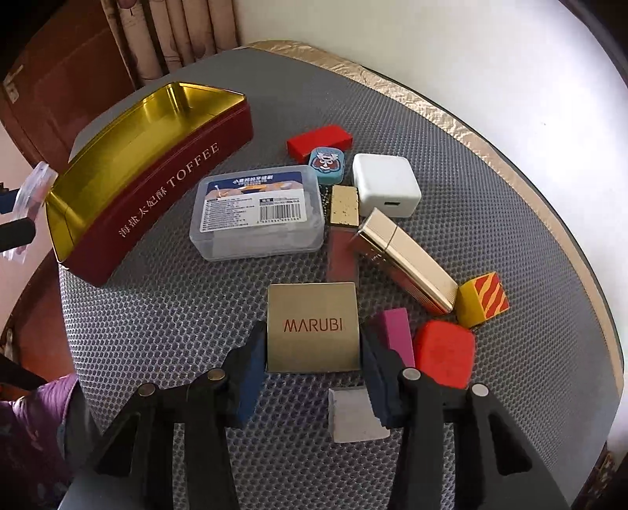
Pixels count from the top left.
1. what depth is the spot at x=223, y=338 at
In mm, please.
155 mm
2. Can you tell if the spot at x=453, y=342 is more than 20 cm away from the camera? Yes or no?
no
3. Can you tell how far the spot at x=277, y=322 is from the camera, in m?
0.113 m
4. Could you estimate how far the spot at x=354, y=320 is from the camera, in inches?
4.4 in
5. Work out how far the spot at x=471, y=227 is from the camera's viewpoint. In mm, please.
193 mm
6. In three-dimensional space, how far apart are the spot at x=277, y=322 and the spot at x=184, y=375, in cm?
9.6 cm
